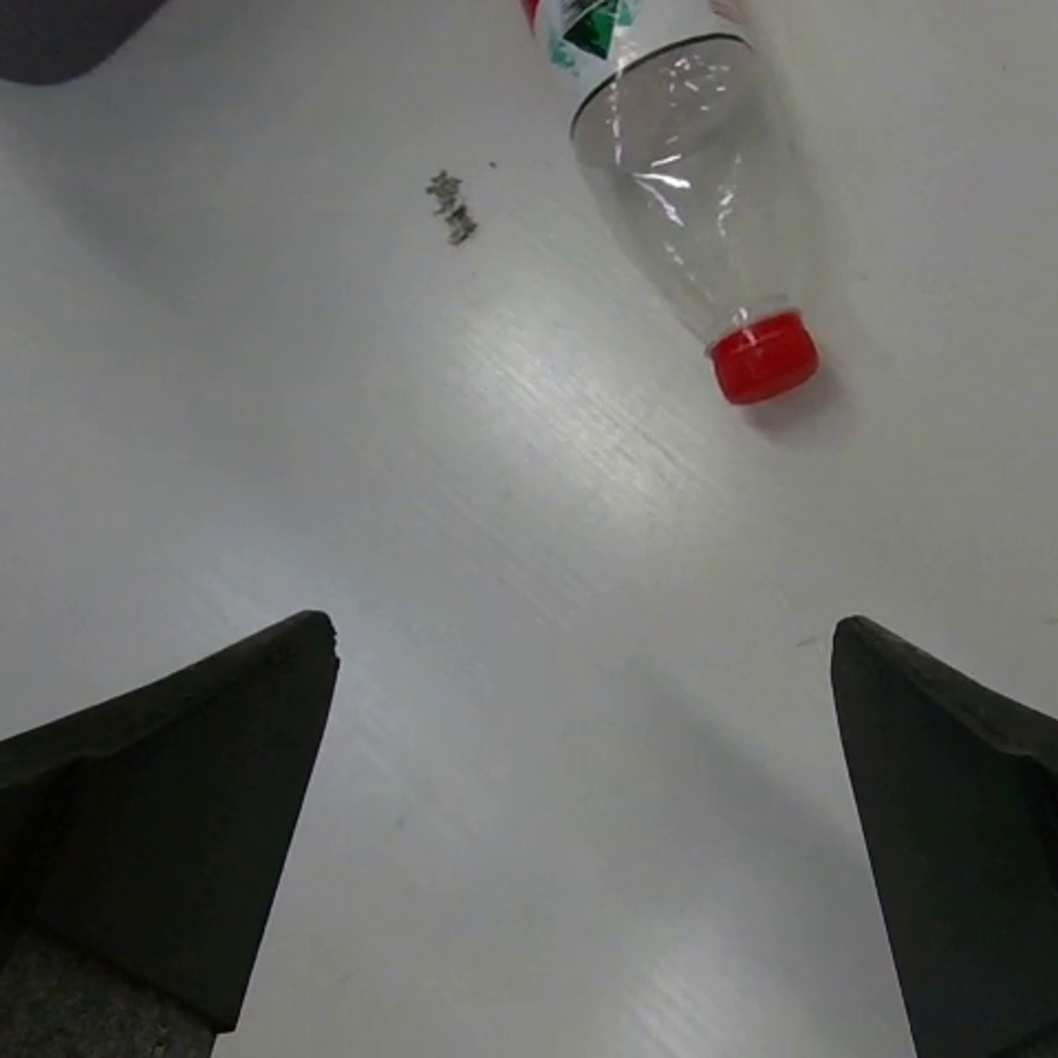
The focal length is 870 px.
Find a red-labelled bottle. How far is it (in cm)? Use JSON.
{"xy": [668, 93], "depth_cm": 25.7}
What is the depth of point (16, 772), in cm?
8.0
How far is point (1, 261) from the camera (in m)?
0.371
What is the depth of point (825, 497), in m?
0.292
